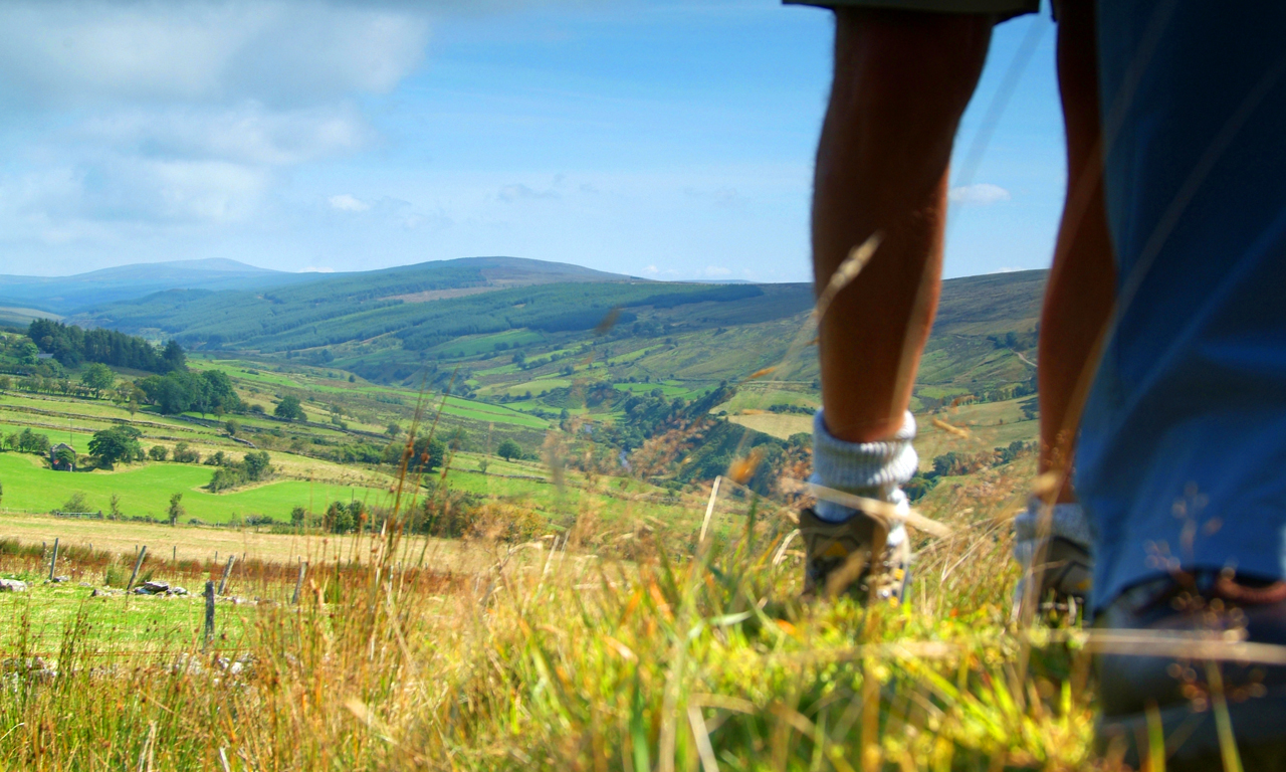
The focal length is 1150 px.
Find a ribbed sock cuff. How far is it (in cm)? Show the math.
Location: (860, 466)
Opposite edges: (811, 480), (914, 450)
Size in the image = √((914 − 811)² + (480 − 450)²) = 107 px
Physical size ≈ 10.0 cm
Depth = focal length × physical size / size in the image = 1150 × 10.0 / 107 = 107.5 cm
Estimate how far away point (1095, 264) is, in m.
1.154
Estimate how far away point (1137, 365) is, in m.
0.883
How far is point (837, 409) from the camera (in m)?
1.063
